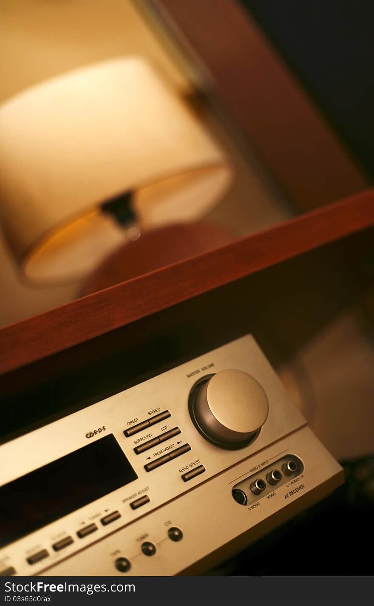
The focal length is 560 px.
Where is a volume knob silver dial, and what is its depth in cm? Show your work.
Pixel: (228, 408)
Edge pixels: (194, 385), (259, 429)
Size in pixels = sqrt((259 - 194)**2 + (429 - 385)**2) = 78 px
True size ~ 6.1 cm
Distance = focal length * true size / size in pixels = 560 * 6.1 / 78 = 43.8 cm
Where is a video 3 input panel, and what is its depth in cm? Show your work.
Pixel: (267, 480)
Edge pixels: (233, 499), (301, 461)
Size in pixels = sqrt((301 - 233)**2 + (499 - 461)**2) = 78 px
True size ~ 6.0 cm
Distance = focal length * true size / size in pixels = 560 * 6.0 / 78 = 43.1 cm
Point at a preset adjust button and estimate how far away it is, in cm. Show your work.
Pixel: (167, 457)
Edge pixels: (145, 469), (190, 446)
Size in pixels = sqrt((190 - 145)**2 + (469 - 446)**2) = 51 px
True size ~ 3.8 cm
Distance = focal length * true size / size in pixels = 560 * 3.8 / 51 = 41.7 cm
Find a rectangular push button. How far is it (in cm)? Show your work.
Pixel: (157, 440)
Edge pixels: (134, 451), (179, 429)
Size in pixels = sqrt((179 - 134)**2 + (451 - 429)**2) = 50 px
True size ~ 3.8 cm
Distance = focal length * true size / size in pixels = 560 * 3.8 / 50 = 42.6 cm
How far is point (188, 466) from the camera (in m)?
0.425
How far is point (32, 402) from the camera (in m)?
0.490
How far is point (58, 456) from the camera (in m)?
0.410
